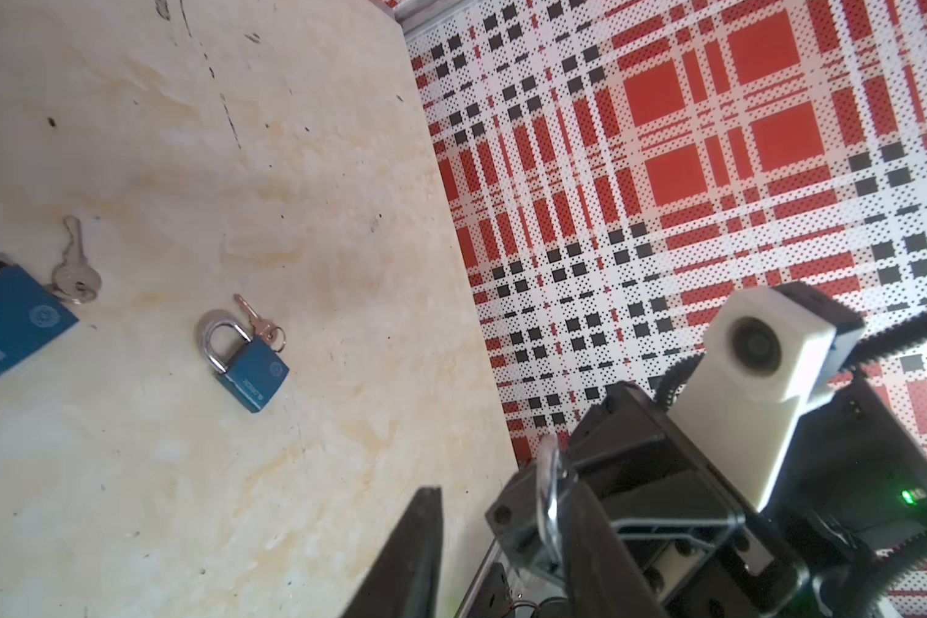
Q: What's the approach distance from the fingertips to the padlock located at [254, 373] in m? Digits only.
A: 0.166
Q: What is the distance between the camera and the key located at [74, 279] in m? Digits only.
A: 0.219
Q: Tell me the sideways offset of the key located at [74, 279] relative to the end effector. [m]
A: left 0.225
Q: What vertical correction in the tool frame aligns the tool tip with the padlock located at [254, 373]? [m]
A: down 0.097
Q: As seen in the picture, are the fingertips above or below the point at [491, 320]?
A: below
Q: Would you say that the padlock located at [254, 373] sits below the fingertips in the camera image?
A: no
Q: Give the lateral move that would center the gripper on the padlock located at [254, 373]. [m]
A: left 0.167
